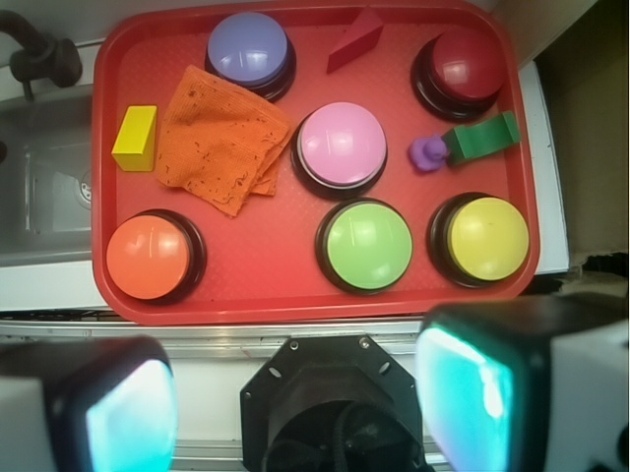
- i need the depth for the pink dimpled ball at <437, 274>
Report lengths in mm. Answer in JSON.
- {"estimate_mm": null}
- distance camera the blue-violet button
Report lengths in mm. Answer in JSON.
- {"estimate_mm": 279}
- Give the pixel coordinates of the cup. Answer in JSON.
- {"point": null}
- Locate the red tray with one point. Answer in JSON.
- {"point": [245, 290]}
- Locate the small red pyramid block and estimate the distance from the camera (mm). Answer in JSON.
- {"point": [355, 40], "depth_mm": 287}
